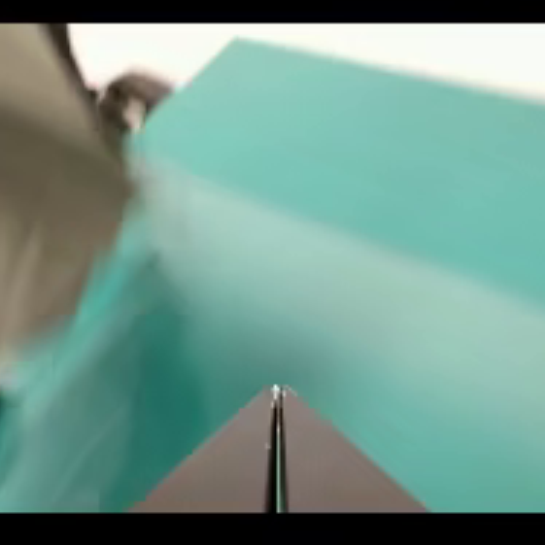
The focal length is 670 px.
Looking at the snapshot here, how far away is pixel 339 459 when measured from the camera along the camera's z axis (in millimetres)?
121

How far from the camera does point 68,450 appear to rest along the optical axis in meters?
0.645

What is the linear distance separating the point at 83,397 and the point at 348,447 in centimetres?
59.9

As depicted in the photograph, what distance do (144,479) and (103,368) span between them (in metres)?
0.140

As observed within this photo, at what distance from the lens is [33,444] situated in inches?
25.89

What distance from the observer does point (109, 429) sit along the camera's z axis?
647mm

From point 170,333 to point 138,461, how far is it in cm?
14.1

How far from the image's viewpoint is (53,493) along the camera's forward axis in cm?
61.9

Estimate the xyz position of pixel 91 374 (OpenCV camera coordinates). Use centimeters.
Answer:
(-19.1, 10.8, 69.4)

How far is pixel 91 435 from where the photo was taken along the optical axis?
64.9cm

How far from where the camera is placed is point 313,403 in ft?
1.969

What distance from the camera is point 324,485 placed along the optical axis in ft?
0.363

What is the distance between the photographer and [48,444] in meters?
0.654

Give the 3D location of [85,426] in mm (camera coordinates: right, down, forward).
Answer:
(-187, 155, 657)

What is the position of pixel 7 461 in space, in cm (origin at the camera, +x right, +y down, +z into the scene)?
(-26.6, 19.0, 65.2)
